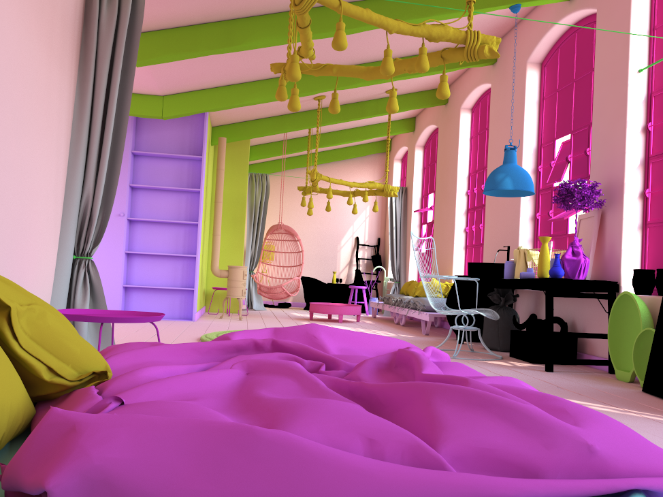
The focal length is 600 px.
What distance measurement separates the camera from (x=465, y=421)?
137 cm

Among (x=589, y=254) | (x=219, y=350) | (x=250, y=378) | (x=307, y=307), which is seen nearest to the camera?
(x=250, y=378)

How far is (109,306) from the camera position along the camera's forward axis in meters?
8.31

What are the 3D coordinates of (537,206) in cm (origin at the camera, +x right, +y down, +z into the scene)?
(253, -51, 743)

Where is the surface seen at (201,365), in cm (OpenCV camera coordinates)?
(-43, 39, 198)

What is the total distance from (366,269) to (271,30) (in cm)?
898

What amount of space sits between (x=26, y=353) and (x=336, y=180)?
802 cm

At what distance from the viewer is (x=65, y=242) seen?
3.83m

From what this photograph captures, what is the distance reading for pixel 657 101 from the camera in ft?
17.6

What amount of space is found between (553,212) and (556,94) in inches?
55.6

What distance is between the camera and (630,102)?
17.9 feet

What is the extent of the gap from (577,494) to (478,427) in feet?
0.78

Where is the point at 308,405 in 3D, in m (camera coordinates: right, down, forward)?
(-0.05, 0.35, 1.35)

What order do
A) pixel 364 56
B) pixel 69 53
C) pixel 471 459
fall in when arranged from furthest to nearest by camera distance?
pixel 364 56, pixel 69 53, pixel 471 459

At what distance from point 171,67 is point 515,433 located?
6.43m

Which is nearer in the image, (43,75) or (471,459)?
(471,459)

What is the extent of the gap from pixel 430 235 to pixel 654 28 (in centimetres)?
652

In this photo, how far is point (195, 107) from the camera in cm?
783

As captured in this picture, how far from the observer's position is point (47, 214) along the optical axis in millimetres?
3574

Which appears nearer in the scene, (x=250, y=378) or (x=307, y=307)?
(x=250, y=378)

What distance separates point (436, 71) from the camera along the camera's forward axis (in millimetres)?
8347

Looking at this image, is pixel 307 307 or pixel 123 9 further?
pixel 307 307

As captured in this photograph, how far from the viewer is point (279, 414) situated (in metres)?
1.32
